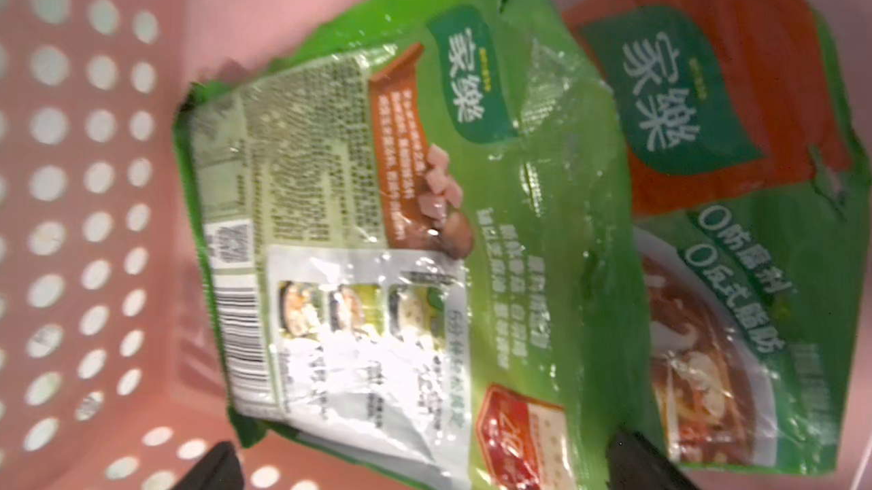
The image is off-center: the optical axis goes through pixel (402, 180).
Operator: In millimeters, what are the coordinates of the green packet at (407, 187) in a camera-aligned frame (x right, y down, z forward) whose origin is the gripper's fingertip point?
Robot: (-2, -51, 16)
